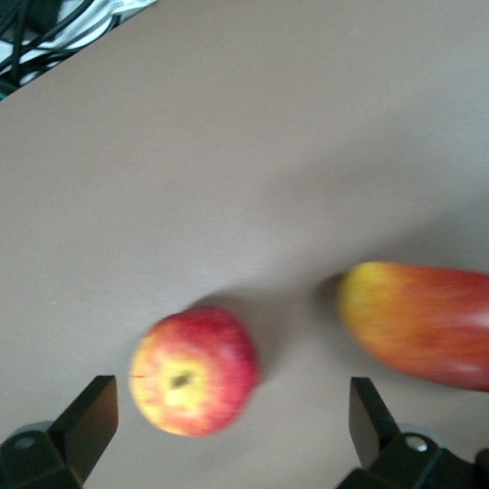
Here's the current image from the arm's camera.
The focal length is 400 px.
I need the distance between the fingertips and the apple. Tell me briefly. Approximately 5 centimetres.
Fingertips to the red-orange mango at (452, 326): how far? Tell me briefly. Looks like 12 centimetres.
